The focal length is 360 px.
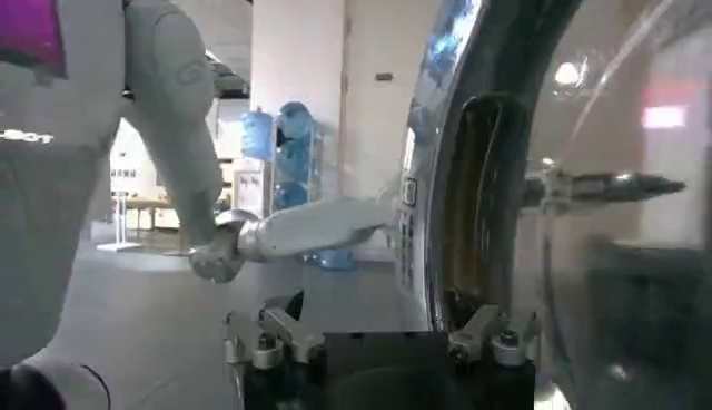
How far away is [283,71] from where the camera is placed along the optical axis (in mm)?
4584

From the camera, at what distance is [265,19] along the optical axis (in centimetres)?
456.7

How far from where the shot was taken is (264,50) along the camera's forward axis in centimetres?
459.3

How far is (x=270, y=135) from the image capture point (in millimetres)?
4237

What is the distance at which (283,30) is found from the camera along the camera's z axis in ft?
14.934
